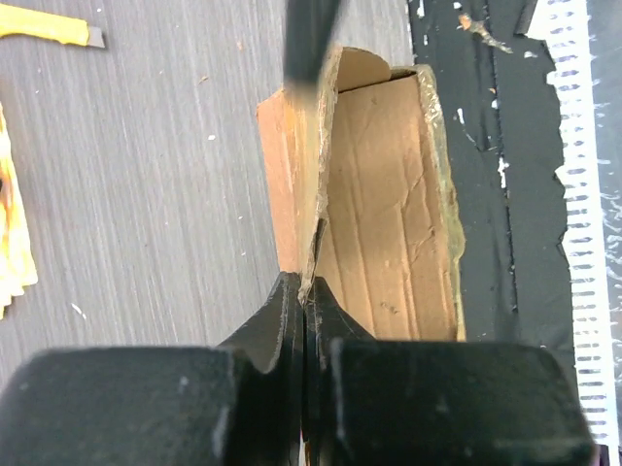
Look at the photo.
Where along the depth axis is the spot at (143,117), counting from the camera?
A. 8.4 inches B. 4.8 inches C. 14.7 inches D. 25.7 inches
C.
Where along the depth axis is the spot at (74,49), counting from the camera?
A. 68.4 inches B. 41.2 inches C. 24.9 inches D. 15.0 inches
D.
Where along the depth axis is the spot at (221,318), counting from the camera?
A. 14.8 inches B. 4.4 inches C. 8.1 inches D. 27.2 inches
A.
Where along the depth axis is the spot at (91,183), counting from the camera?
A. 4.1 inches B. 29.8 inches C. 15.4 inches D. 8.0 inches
C.
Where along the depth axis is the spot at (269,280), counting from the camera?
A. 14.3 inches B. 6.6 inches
A.
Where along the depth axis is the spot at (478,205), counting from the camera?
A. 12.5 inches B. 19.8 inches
A.
